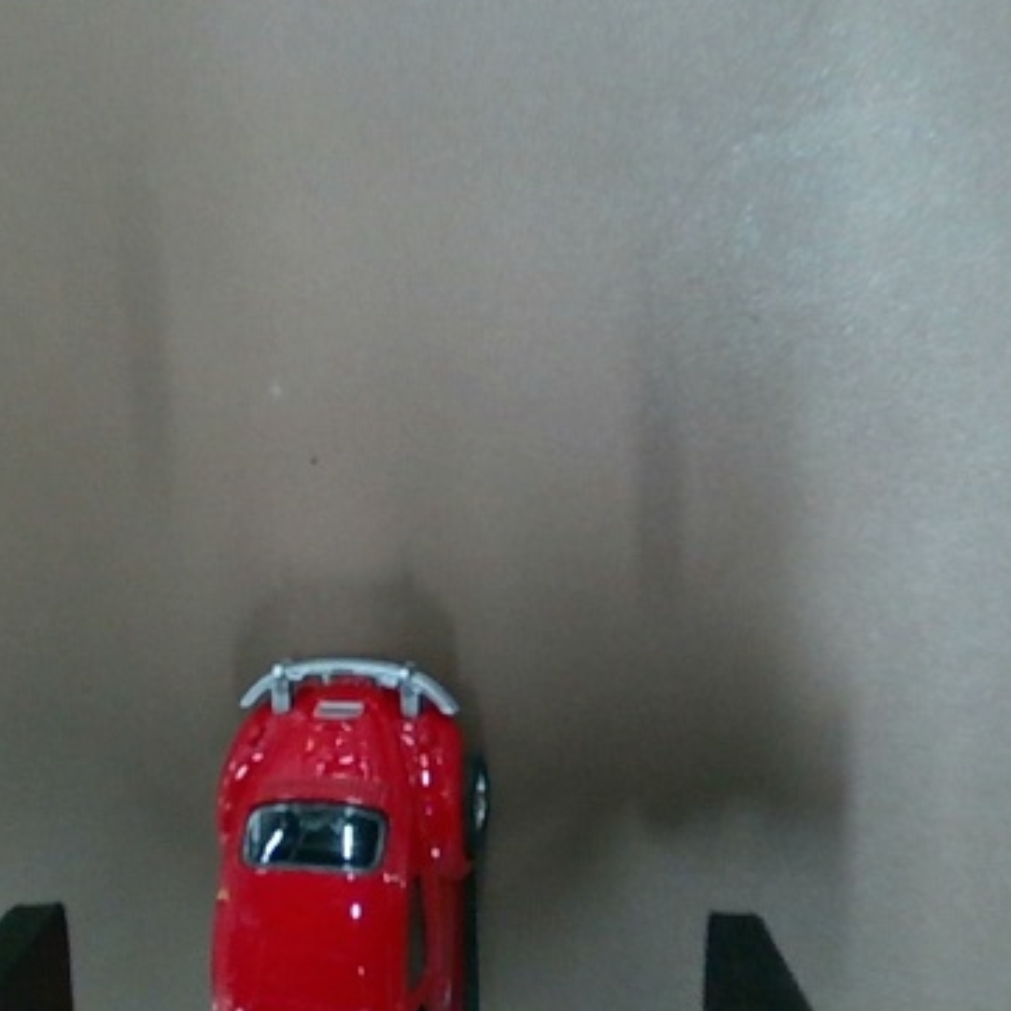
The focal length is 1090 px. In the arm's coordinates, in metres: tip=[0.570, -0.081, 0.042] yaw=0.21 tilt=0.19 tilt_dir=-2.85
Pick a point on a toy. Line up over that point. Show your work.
Toy: at (354, 799)
Where the gripper would land: (397, 939)
Gap right in the image: about -0.006 m
Gap up in the image: about 0.022 m
Image right, in the arm's axes = (cos(yaw), sin(yaw)) = (cos(0.21), sin(0.21)) = (0.978, 0.208)
Image up, in the arm's axes = (-sin(yaw), cos(yaw)) = (-0.208, 0.978)
Move = gap right * image right + gap up * image up = -0.006 * (0.978, 0.208) + 0.022 * (-0.208, 0.978) = (-0.010, 0.020) m
Target = tip + move = (0.570, -0.081) + (-0.010, 0.020) = (0.560, -0.061) m
Distance to move = sqrt((-0.010)^2 + 0.020^2) = 0.022 m
Lined up before the move (within 0.02 m)? 0.022 >= 0.02, so no
